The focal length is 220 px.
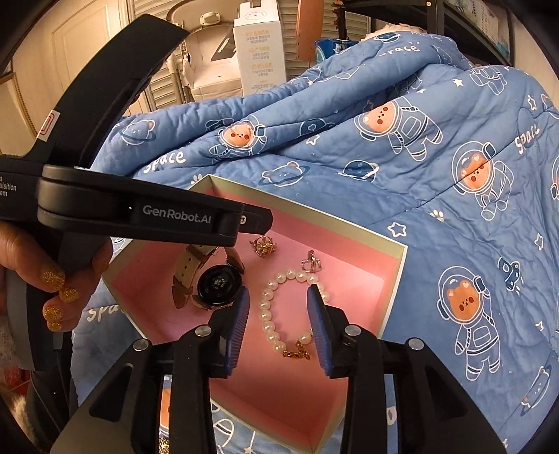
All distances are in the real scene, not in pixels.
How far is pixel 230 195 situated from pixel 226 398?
182mm

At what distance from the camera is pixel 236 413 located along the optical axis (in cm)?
8.2

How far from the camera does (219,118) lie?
0.921 ft

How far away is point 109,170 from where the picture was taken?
243mm

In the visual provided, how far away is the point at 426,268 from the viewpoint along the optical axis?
0.566 feet

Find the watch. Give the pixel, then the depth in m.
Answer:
(212,285), 0.170 m

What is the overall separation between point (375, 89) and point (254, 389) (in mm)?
366

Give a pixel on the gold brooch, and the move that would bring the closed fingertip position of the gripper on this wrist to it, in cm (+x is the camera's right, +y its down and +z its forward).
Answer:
(262, 245), offset (-1.6, -2.7, 6.8)

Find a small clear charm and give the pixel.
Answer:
(312,262)

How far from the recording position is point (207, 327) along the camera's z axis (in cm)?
7.7

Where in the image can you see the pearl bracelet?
(276, 313)

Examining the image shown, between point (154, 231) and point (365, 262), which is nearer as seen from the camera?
point (154, 231)

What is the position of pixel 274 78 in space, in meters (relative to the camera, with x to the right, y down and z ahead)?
(-0.012, -0.393, 0.432)

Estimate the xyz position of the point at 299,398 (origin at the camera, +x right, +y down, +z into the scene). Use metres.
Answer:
(0.014, 0.113, 0.117)

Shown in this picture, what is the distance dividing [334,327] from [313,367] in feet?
0.248

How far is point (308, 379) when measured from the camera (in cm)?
12.6

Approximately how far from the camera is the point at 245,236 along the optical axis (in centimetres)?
21.4

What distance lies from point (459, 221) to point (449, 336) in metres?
0.150

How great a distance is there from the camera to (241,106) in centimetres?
28.7

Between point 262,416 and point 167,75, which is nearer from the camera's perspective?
point 262,416

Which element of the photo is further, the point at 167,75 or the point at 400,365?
the point at 167,75
